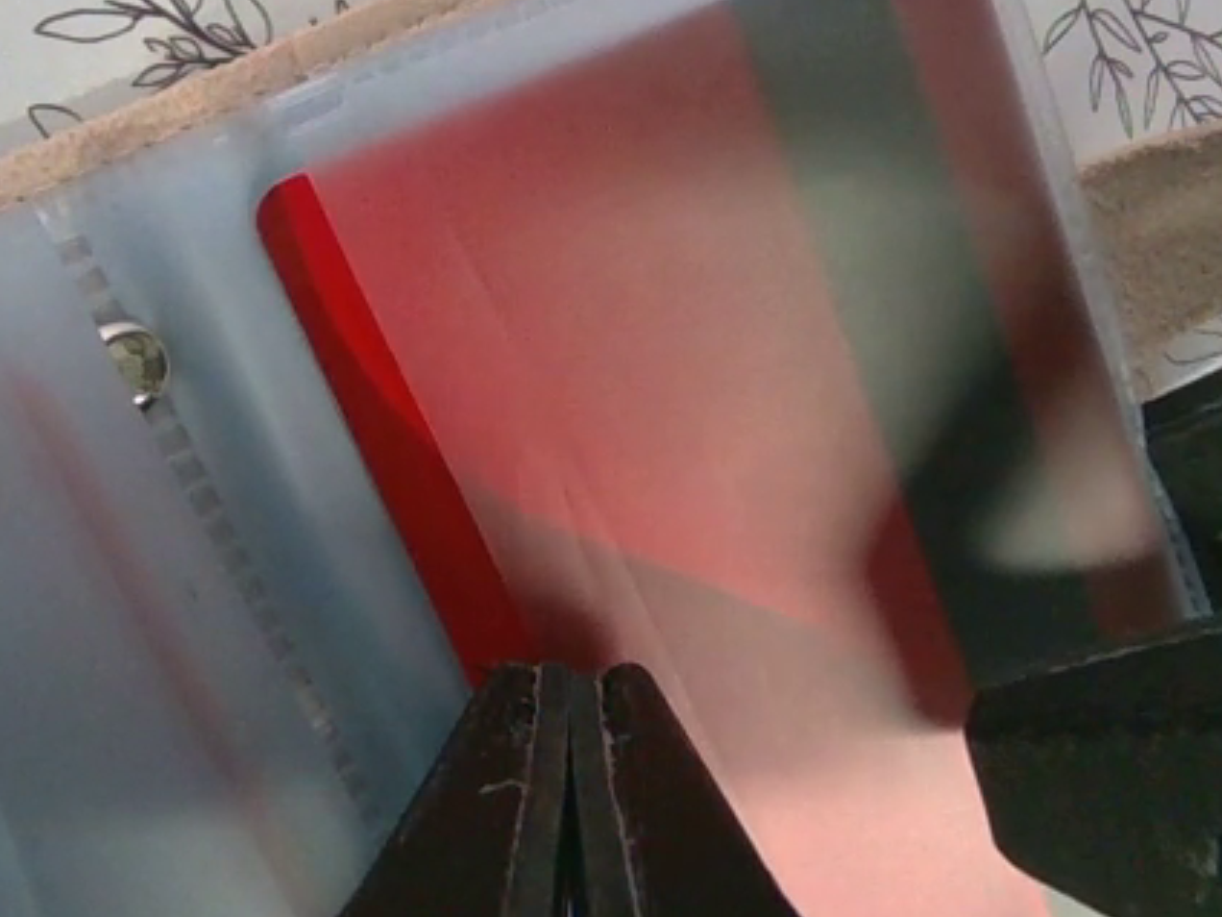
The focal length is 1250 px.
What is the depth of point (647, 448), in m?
0.096
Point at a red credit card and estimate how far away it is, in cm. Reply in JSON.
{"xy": [684, 289], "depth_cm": 9.6}
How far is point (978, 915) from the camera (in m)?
0.109
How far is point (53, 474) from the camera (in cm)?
8.3
